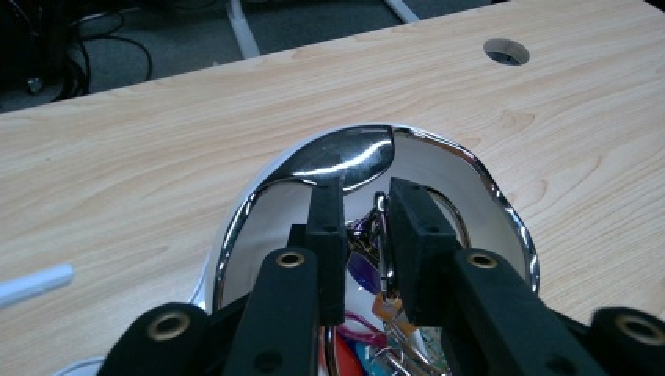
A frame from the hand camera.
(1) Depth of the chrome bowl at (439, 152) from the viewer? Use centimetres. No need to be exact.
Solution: 15 cm
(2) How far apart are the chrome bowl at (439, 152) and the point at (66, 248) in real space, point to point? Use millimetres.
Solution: 240 mm
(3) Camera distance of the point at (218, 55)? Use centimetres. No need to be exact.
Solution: 136 cm
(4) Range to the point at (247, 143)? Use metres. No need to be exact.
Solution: 0.28 m
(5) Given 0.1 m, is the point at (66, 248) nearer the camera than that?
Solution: No
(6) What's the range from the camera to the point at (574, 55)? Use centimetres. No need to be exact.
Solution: 37 cm
